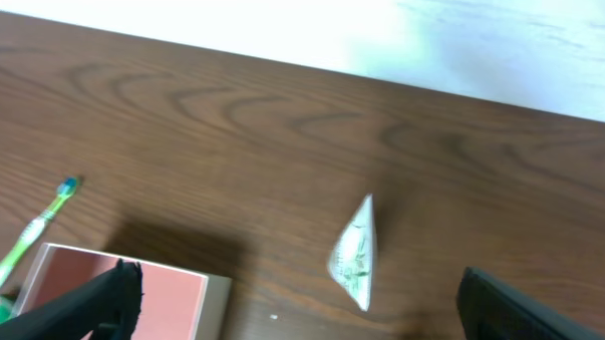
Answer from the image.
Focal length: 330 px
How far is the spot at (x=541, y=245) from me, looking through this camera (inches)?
16.0 in
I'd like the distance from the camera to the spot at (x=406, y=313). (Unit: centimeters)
39.1 cm
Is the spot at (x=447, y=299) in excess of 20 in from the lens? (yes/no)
No
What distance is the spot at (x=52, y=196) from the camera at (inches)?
18.6 in
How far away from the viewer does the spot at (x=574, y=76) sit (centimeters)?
39.3 cm
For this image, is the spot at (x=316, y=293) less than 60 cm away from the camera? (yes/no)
Yes
